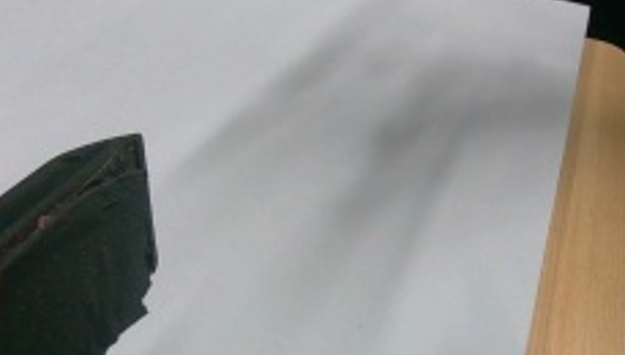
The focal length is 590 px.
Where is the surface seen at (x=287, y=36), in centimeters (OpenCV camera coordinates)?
(-1.6, -9.6, 40.2)

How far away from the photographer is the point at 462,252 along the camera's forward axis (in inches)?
9.77

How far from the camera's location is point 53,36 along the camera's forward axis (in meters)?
0.391

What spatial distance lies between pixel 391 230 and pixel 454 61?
6.64 inches

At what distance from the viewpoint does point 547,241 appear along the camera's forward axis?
254 millimetres

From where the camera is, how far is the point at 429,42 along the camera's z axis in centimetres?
40.1

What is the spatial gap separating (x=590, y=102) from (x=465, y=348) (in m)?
0.238

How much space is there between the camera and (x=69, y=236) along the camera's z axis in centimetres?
7.5

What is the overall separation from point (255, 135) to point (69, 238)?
23.8 cm

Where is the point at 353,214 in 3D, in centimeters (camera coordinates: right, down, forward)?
(1.9, 1.6, 26.5)

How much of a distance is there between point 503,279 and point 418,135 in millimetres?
103

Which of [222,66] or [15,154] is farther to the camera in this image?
[222,66]

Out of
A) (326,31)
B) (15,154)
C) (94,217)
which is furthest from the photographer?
(326,31)

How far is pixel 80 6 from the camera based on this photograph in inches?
16.90

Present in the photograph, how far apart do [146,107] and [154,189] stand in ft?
0.233

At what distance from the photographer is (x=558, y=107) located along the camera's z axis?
0.341m

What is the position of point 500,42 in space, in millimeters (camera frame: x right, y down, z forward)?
(134, -96, 404)

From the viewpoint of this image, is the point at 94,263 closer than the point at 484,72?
Yes

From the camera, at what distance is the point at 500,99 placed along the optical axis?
344mm

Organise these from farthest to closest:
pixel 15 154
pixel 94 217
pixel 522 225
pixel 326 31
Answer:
pixel 326 31, pixel 15 154, pixel 522 225, pixel 94 217

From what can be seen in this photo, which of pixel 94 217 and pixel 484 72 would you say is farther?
pixel 484 72

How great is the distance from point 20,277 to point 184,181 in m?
0.217

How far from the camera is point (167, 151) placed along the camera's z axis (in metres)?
0.300
